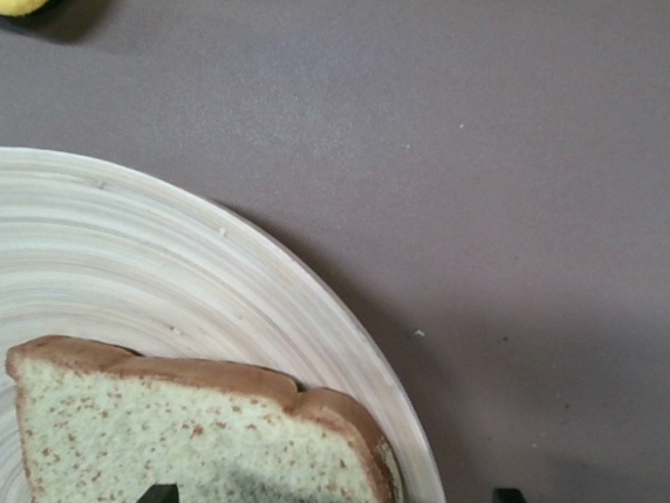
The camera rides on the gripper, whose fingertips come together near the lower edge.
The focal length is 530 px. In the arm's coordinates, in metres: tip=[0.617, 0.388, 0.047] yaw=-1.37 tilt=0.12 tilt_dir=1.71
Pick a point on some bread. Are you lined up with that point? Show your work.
Bread: at (284, 472)
Where the gripper would land: (340, 498)
Gap right in the image ≈ -0.018 m
Gap up in the image ≈ 0.007 m
Image right, in the arm's axes = (cos(yaw), sin(yaw)) = (cos(-1.37), sin(-1.37)) = (0.199, -0.980)
Image up, in the arm's axes = (-sin(yaw), cos(yaw)) = (0.980, 0.199)
Move = gap right × image right + gap up × image up = -0.018 × (0.199, -0.980) + 0.007 × (0.980, 0.199) = (0.003, 0.019) m
Target = tip + move = (0.617, 0.388) + (0.003, 0.019) = (0.620, 0.407) m
Length of the move = √(0.003² + 0.019²) = 0.019 m
Lined up (within 0.02 m)? 0.019 < 0.02, so yes
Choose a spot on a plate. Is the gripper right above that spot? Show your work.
Plate: at (56, 242)
Where the gripper would land: (340, 498)
Gap right in the image ≈ -0.099 m
Gap up in the image ≈ 0.080 m
Image right, in the arm's axes = (cos(yaw), sin(yaw)) = (cos(-1.37), sin(-1.37)) = (0.199, -0.980)
Image up, in the arm's axes = (-sin(yaw), cos(yaw)) = (0.980, 0.199)
Move = gap right × image right + gap up × image up = -0.099 × (0.199, -0.980) + 0.080 × (0.980, 0.199) = (0.059, 0.113) m
Target = tip + move = (0.617, 0.388) + (0.059, 0.113) = (0.676, 0.501) m
Length of the move = √(0.059² + 0.113²) = 0.127 m
Lined up (within 0.02 m)? 0.127 ≥ 0.02, so no
